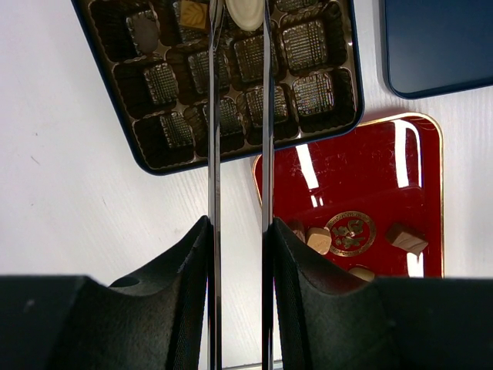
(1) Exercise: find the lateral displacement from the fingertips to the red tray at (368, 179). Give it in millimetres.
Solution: Maybe 122 millimetres right.
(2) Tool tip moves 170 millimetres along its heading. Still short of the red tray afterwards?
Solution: No
